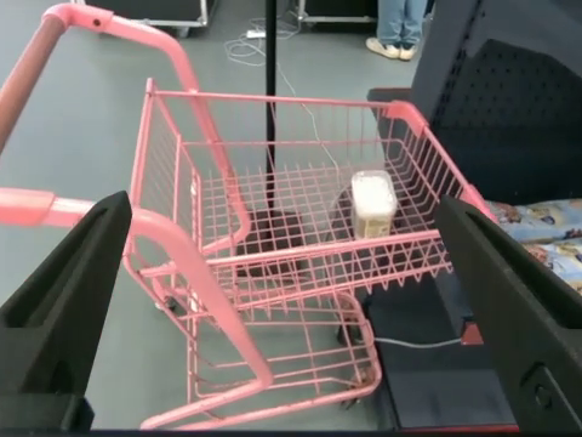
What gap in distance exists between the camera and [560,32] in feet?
1.54

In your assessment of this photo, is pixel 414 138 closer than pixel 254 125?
Yes

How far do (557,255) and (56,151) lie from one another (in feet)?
6.05

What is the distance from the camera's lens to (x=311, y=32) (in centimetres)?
259.5

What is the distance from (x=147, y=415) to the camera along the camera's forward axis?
102.6cm

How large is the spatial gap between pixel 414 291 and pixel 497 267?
1119 mm

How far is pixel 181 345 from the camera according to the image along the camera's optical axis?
3.794 feet

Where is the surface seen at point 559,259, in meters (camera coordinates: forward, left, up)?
(0.635, -0.399, -0.061)

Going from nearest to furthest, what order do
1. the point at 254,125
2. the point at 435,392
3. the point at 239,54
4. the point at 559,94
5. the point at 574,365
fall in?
the point at 574,365, the point at 559,94, the point at 435,392, the point at 254,125, the point at 239,54

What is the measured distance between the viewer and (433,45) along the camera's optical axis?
72.4cm

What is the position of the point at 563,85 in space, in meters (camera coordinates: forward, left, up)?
(0.719, -0.454, 0.223)

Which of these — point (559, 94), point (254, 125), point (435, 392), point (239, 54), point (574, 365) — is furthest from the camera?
point (239, 54)

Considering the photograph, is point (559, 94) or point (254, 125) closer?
point (559, 94)

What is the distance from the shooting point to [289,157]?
5.798 feet

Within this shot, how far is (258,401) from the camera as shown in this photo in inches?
40.43

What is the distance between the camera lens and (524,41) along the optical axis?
523 millimetres

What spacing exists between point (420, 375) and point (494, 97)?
26.25 inches

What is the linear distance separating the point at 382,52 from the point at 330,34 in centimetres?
40.4

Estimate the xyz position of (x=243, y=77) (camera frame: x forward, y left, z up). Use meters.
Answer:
(2.256, 0.273, 0.792)

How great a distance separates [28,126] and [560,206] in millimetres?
2064

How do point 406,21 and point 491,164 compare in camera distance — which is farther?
point 406,21

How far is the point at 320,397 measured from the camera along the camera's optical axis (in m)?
0.98

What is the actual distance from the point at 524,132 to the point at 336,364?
26.88 inches
